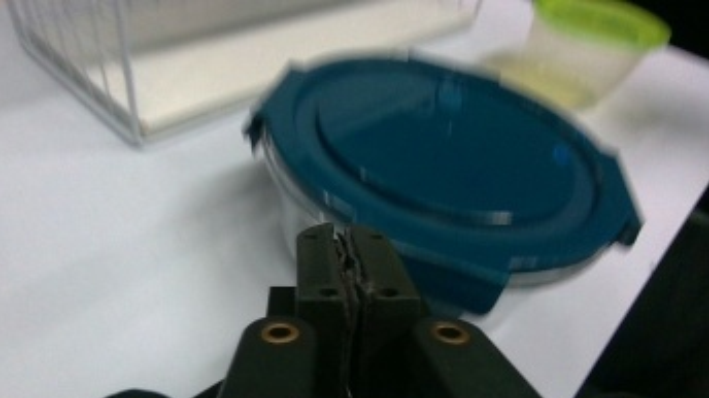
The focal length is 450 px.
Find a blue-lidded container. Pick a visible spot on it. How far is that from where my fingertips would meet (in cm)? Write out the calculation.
Where the fingertips would meet: at (335, 277), depth: about 11.4 cm
Blue-lidded container: at (413, 151), depth: about 17.4 cm
Ahead = object depth - fingertip depth = 17.4 - 11.4 = 6.0 cm
Right of the fingertips: about 3.6 cm
Down from the fingertips: about -4.5 cm
Distance = sqrt(ahead^2 + right^2 + down^2) = sqrt(6.0^2 + 3.6^2 + (-4.5)^2) = 8.3 cm
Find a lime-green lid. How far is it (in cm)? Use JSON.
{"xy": [611, 21], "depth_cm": 36.5}
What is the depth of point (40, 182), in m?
0.233
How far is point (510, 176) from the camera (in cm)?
17.1
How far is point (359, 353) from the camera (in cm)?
8.2
